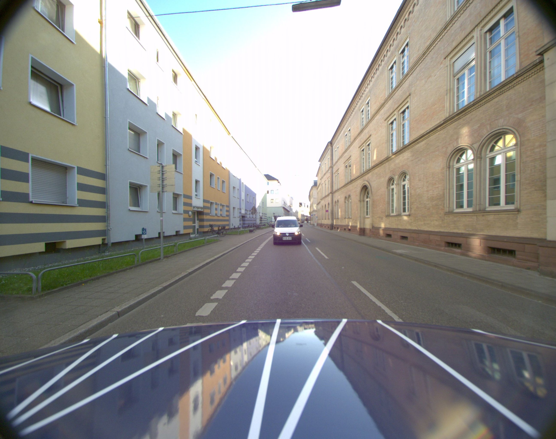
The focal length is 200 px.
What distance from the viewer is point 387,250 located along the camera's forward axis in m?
10.5

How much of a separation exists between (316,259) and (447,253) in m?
5.85

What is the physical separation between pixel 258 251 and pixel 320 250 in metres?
3.32

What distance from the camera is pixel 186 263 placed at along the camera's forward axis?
24.0 ft

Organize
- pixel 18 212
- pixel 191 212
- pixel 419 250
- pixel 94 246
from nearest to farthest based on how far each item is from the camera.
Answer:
pixel 18 212, pixel 94 246, pixel 419 250, pixel 191 212

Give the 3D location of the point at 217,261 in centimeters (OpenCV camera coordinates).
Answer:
(-256, 165, 813)

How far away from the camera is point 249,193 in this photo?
33356 mm

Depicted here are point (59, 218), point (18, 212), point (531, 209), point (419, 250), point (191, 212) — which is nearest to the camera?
point (18, 212)

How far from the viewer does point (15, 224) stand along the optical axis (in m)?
5.14

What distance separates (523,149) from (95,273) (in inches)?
506

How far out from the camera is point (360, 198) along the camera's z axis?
19.3 meters

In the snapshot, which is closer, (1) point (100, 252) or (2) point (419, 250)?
(1) point (100, 252)

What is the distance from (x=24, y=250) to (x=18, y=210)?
1.07 m

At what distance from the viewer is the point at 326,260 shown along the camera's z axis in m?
8.08

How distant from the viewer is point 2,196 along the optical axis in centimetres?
491

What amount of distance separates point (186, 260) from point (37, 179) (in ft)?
16.2

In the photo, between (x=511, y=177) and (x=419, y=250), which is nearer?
(x=511, y=177)

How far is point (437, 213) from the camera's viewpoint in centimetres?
932

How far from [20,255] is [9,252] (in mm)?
251

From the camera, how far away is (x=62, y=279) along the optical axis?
4.78m

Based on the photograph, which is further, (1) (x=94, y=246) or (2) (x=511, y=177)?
(1) (x=94, y=246)

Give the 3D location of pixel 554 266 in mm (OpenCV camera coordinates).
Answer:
(6801, 1115, 4823)

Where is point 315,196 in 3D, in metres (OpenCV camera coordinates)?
(12.00, -8.39, 65.05)
